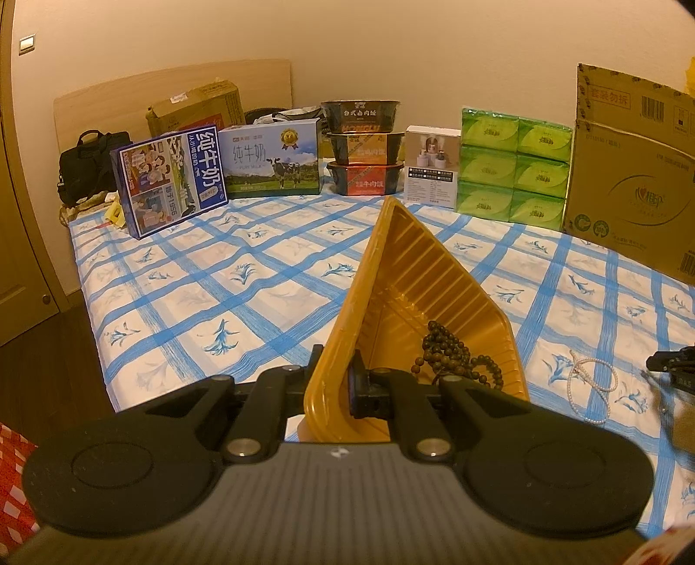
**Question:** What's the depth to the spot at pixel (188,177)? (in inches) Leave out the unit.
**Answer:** 28.5

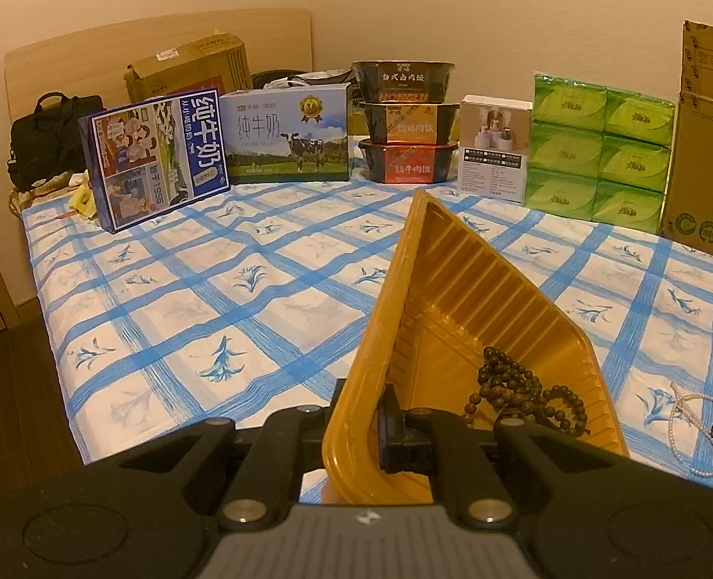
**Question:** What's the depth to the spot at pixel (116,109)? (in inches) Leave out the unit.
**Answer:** 23.6

